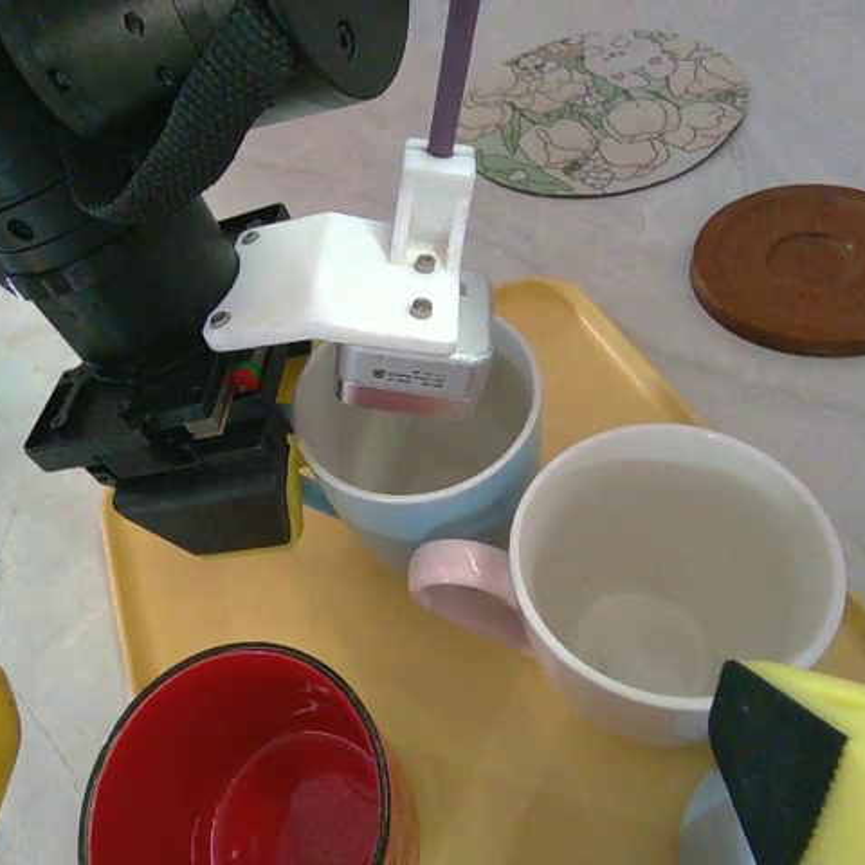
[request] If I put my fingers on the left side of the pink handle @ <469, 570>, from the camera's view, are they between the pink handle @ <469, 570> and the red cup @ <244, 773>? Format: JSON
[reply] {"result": "yes"}
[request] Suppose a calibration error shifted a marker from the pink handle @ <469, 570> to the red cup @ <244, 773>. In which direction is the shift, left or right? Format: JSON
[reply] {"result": "left"}
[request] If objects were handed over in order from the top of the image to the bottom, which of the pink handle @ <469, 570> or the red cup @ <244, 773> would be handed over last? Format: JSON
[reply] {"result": "the red cup"}
